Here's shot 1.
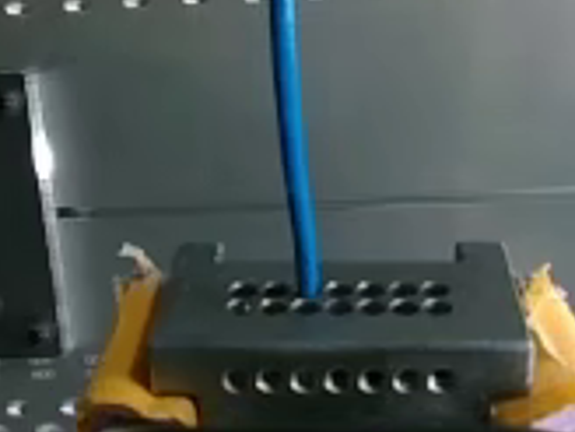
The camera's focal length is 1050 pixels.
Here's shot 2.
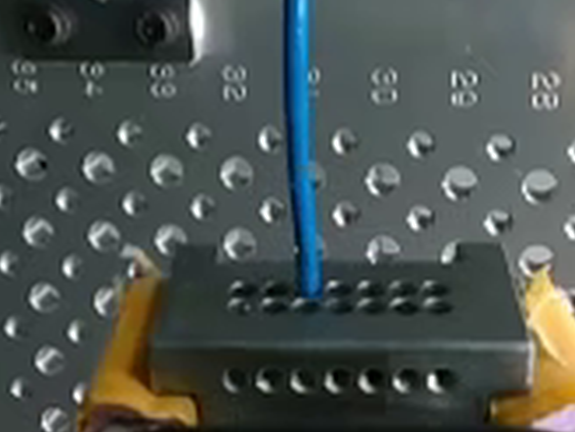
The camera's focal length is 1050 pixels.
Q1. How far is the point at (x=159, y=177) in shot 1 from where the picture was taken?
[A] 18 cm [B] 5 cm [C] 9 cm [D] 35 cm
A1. [D] 35 cm

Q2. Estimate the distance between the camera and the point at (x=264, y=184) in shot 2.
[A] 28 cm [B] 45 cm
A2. [A] 28 cm

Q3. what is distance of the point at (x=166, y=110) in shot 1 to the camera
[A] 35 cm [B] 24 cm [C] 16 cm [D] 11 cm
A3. [A] 35 cm

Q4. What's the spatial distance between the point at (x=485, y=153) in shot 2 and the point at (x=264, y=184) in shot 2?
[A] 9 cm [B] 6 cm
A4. [B] 6 cm

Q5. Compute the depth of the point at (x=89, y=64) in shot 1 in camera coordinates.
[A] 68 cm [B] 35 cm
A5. [B] 35 cm

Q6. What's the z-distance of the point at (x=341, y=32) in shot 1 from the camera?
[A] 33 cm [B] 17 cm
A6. [A] 33 cm

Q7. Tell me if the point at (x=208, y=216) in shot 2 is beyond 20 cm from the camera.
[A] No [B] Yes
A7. [B] Yes

